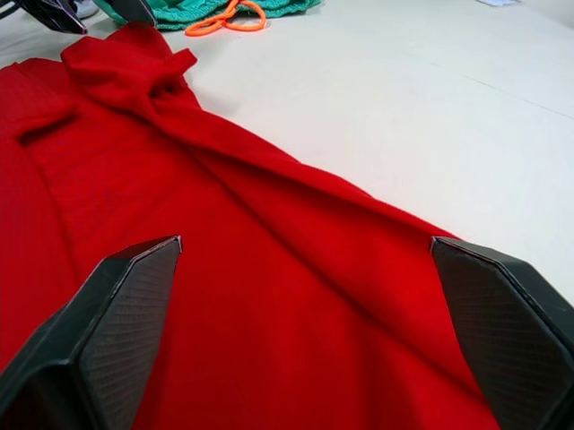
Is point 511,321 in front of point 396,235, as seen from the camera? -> Yes
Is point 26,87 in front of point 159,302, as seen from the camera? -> No
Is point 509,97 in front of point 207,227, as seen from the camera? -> No
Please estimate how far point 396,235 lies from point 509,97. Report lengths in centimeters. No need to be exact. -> 20 centimetres
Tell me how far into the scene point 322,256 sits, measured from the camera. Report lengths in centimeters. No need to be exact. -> 15 centimetres
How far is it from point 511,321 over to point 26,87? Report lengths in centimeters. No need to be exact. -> 32 centimetres
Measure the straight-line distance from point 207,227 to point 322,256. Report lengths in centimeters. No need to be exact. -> 6 centimetres
